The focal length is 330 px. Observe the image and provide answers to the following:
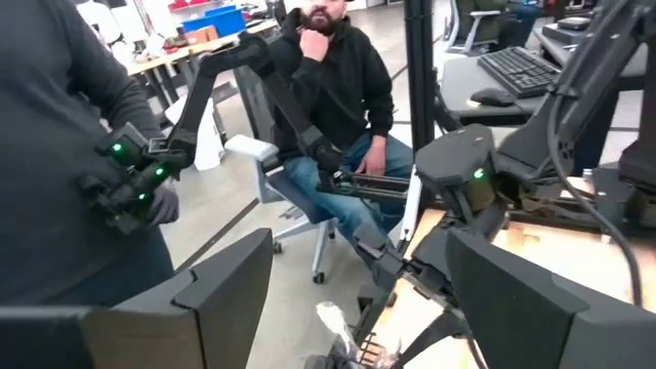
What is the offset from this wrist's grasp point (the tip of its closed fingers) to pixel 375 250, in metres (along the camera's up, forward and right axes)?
(-0.049, 0.236, 0.039)

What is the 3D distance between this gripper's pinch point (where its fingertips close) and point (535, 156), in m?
0.297

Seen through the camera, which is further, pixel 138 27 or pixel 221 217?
pixel 138 27

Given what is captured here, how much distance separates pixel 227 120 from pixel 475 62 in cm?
284.5

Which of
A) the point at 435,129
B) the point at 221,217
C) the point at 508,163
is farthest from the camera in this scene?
the point at 221,217

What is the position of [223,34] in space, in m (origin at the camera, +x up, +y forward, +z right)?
(1.484, 3.244, -1.023)

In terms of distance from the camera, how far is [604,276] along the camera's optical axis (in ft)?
1.653

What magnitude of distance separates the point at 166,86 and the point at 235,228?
1935 mm

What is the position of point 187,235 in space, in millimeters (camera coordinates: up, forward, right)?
(-338, 2265, -965)

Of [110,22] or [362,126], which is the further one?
[110,22]

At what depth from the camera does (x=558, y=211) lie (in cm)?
59.9

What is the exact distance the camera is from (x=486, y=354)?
83 millimetres

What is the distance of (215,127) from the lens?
3071 millimetres

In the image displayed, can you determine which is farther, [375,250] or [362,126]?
[362,126]

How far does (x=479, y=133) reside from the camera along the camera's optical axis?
313 mm

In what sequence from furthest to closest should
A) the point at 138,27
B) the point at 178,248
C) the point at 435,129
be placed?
the point at 138,27, the point at 178,248, the point at 435,129

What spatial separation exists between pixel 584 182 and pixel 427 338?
1.913 ft

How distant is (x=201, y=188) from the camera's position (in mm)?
2784

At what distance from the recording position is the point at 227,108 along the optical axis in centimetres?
377.6

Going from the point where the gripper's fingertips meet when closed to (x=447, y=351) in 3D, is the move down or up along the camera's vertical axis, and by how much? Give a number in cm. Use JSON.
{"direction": "down", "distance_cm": 21.0}

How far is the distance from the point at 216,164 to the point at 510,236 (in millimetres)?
2867

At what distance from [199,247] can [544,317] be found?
2260 mm

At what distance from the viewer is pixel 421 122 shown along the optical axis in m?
0.614

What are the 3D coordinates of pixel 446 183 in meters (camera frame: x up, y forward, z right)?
(0.002, 0.300, 0.107)

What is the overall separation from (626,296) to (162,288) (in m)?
0.628

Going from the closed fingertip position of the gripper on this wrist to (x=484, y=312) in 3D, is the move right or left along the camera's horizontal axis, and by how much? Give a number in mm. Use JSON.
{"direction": "right", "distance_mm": 29}

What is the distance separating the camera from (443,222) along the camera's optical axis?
343 millimetres
